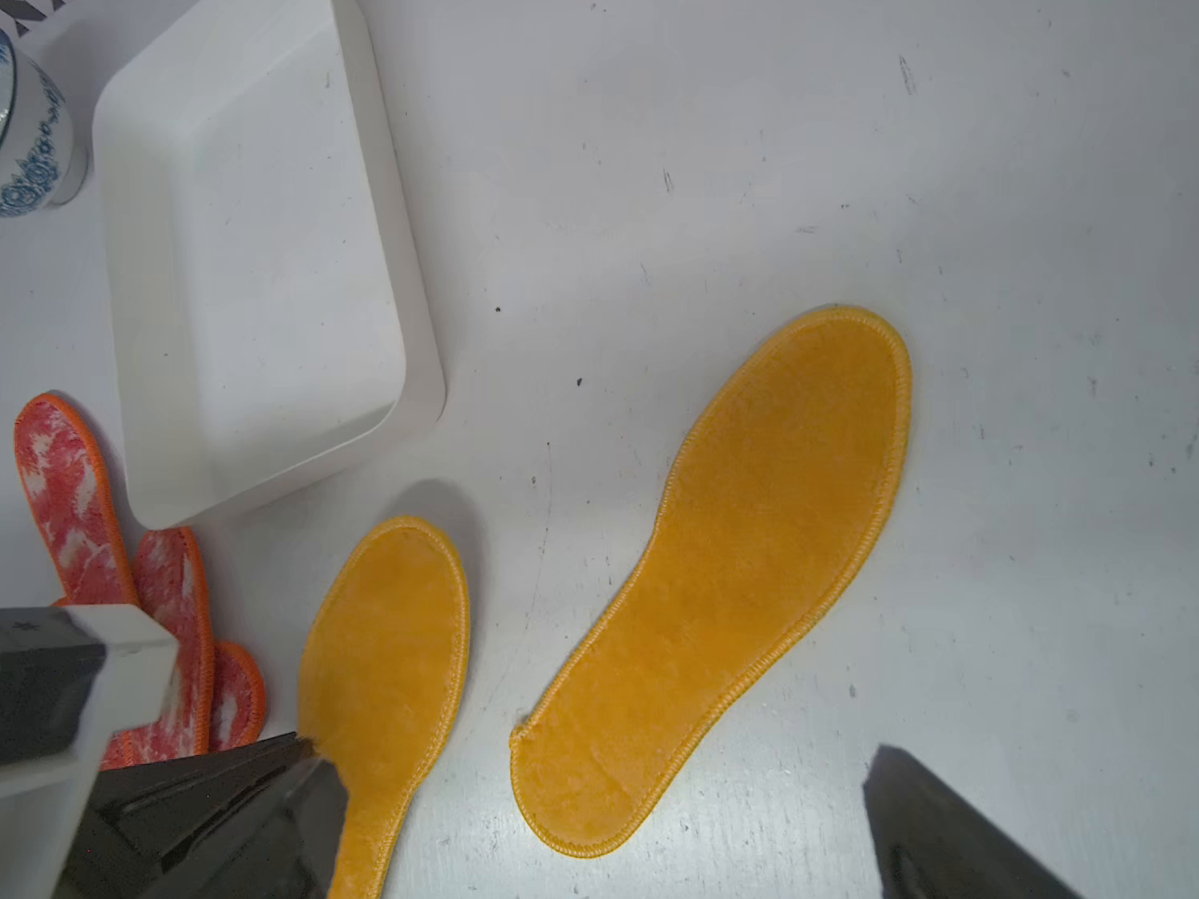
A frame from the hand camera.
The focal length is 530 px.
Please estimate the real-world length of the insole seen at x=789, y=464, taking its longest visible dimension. Around 238 millimetres, longest side.
